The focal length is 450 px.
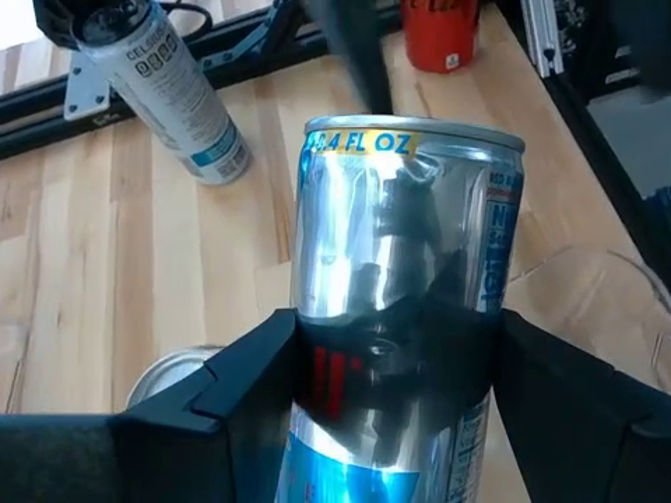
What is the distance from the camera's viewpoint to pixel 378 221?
0.282 feet

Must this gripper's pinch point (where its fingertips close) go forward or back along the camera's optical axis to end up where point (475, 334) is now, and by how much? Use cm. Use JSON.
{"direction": "back", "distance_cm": 1.9}

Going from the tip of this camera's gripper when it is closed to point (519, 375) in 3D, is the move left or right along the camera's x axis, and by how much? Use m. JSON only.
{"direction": "right", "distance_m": 0.021}

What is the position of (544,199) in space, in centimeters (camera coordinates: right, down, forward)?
(15.8, -4.0, 33.5)

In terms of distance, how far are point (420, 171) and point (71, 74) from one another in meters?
0.53

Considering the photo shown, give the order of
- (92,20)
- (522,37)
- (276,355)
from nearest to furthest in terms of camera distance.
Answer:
(276,355) → (92,20) → (522,37)

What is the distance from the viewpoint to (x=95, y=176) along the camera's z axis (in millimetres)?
453

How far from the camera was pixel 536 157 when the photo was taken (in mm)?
351

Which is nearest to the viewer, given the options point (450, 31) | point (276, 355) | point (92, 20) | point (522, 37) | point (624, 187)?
point (276, 355)

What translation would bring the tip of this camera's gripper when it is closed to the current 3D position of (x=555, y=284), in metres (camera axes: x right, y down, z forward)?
(0.138, 0.003, 0.197)

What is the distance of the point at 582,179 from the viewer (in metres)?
0.33

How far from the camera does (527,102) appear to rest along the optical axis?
37.4 cm

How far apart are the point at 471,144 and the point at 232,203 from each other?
33.8 cm

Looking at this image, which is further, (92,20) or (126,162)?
(126,162)

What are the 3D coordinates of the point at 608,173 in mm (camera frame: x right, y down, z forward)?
(205, -58, 329)

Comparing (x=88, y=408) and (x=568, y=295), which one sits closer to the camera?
(x=568, y=295)

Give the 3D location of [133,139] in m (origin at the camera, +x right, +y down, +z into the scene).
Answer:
(-0.203, -0.113, 0.464)

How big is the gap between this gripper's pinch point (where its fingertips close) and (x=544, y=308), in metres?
0.23

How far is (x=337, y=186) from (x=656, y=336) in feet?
0.94

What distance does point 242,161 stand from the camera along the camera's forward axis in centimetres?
40.4

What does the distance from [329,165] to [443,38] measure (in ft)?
1.08

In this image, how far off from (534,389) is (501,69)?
38.2 centimetres

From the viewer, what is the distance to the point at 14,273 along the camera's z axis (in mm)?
422

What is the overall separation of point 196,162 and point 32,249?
190 millimetres

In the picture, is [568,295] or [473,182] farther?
[568,295]

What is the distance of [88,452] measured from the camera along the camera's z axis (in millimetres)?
36

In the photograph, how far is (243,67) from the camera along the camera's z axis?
45.1 cm
